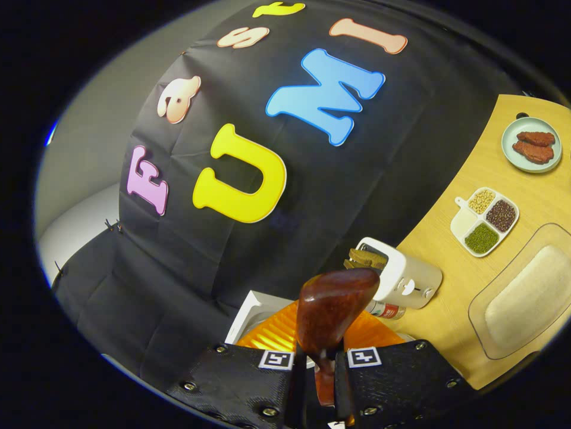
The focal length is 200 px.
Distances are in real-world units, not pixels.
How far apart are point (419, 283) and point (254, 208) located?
54.6 cm

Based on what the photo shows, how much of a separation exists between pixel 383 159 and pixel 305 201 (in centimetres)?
30.1

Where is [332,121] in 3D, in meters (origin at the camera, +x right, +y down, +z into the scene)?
(0.133, -0.328, 0.523)

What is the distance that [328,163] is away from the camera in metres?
0.572

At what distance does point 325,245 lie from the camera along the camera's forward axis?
66.4cm

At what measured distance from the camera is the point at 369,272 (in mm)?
66

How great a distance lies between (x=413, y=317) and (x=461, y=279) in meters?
0.164

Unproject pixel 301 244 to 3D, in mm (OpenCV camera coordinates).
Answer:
(55, 122, 678)

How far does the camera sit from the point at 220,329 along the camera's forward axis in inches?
28.81

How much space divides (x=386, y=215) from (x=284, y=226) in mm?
357

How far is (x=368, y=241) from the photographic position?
460 mm

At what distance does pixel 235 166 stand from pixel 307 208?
0.958 ft

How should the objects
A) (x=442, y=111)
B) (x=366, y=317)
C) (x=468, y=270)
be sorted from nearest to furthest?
(x=366, y=317), (x=468, y=270), (x=442, y=111)

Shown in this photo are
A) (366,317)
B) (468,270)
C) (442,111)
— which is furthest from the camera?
(442,111)

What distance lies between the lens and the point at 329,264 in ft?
2.248

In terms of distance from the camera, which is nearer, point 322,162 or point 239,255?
point 322,162

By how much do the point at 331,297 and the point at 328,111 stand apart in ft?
2.011

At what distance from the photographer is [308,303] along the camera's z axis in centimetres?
6.5

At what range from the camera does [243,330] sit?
256mm

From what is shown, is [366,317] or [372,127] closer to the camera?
[366,317]

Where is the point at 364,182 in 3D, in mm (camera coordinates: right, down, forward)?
(251, -120, 570)

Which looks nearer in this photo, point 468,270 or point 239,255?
point 468,270

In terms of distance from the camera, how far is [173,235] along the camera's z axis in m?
0.766
